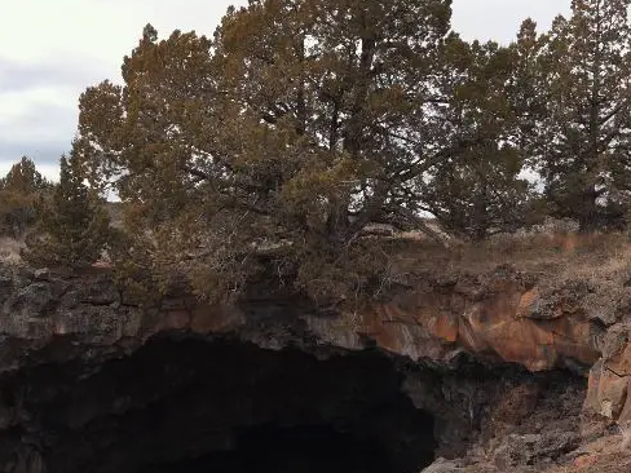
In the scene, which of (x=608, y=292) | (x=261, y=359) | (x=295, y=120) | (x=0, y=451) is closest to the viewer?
(x=608, y=292)

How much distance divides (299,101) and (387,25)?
2564 mm

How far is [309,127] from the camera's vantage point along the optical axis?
15305 millimetres

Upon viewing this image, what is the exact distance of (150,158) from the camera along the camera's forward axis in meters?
14.4

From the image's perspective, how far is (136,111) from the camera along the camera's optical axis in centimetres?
1420

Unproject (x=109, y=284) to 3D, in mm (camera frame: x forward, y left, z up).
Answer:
(16328, 4894, -1150)

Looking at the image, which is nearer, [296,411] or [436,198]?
[436,198]

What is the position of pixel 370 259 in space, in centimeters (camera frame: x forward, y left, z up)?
(1472, -117, -48)

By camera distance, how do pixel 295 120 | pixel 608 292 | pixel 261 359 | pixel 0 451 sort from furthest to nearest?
pixel 261 359, pixel 0 451, pixel 295 120, pixel 608 292

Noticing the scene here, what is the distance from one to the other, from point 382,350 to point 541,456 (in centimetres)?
869

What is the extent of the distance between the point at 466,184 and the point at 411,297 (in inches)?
111

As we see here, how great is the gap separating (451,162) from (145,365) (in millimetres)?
10819

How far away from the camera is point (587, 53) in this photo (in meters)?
16.7

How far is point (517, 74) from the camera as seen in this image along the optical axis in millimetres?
15710

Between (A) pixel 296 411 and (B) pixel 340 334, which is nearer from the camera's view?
(B) pixel 340 334

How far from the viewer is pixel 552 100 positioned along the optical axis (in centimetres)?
1664

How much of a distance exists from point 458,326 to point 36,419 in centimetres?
1162

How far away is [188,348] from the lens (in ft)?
67.7

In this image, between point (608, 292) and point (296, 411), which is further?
point (296, 411)

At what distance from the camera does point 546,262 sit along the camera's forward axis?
48.1 ft

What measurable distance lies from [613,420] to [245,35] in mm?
10270

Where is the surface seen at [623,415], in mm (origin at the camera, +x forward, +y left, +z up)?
(9426, -4188, -2432)

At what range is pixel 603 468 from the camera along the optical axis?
6884mm
